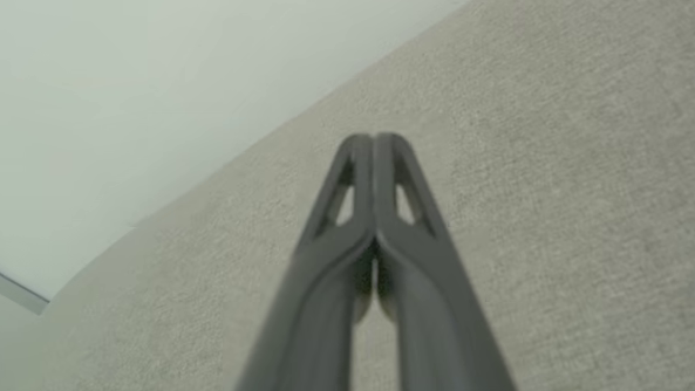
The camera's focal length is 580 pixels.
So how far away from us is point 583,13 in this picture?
Approximately 0.312m.
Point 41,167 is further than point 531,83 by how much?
Approximately 0.576m.
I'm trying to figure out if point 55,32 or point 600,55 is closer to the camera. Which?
Point 600,55.
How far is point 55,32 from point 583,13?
Approximately 0.648m.
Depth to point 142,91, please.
Approximately 0.752m.
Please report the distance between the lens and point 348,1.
Approximately 0.625m.
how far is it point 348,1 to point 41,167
Approximately 0.556m.
